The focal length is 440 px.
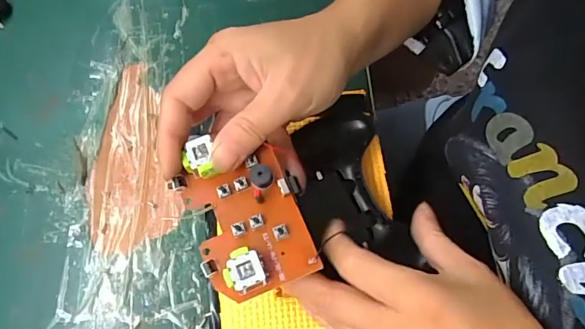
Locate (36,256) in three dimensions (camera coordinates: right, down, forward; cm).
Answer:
(-18.0, 6.5, 30.6)

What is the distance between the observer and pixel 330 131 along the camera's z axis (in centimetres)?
30.9

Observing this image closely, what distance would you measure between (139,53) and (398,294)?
0.283m

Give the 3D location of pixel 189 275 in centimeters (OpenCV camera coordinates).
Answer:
(-7.1, 7.7, 30.1)

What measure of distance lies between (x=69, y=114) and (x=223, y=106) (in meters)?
0.159

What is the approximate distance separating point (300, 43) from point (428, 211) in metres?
0.129

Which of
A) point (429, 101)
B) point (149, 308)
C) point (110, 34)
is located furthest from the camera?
point (429, 101)

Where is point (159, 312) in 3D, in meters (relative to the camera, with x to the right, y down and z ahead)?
(-0.090, 0.100, 0.293)

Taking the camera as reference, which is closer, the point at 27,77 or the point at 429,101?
the point at 27,77

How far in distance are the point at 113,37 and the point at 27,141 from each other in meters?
0.110

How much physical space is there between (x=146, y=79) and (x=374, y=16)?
0.195 m

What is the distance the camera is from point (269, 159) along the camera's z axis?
9.47 inches

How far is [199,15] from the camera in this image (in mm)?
382

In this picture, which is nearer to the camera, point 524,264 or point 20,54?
point 524,264

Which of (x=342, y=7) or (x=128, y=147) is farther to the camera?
(x=128, y=147)

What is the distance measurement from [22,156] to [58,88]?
6.3 cm

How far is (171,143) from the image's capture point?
9.10 inches

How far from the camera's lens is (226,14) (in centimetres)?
37.9

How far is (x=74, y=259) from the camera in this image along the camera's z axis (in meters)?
0.305

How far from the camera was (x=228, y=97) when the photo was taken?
25.9 cm

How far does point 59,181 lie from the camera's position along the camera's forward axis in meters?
0.323

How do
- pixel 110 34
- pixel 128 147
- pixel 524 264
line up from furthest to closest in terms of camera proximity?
pixel 110 34
pixel 128 147
pixel 524 264

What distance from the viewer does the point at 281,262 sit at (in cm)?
22.3
